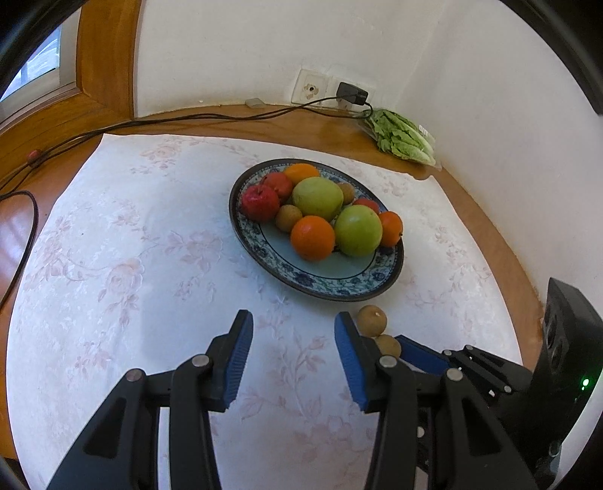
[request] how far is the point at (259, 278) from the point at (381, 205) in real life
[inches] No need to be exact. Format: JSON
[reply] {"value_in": 7}
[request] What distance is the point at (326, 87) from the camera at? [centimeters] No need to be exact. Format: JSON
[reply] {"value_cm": 43}
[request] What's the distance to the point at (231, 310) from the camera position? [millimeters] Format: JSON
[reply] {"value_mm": 154}
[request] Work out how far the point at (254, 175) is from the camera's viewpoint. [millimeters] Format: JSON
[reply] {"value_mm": 220}
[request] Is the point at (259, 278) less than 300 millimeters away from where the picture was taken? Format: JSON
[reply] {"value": true}
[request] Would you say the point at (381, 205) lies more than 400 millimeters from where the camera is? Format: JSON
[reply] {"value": false}
